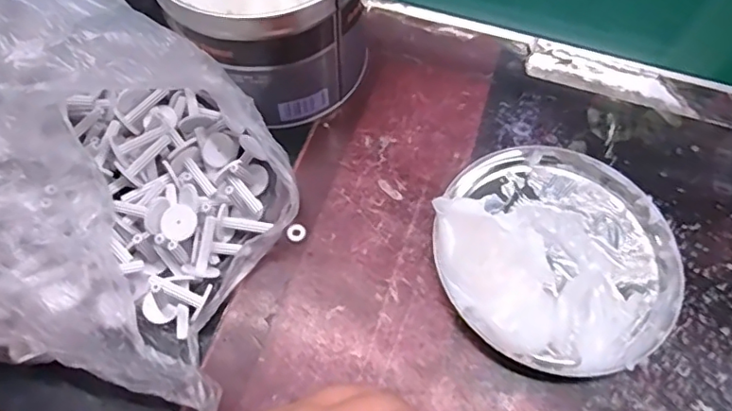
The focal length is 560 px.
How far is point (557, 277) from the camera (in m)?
0.291
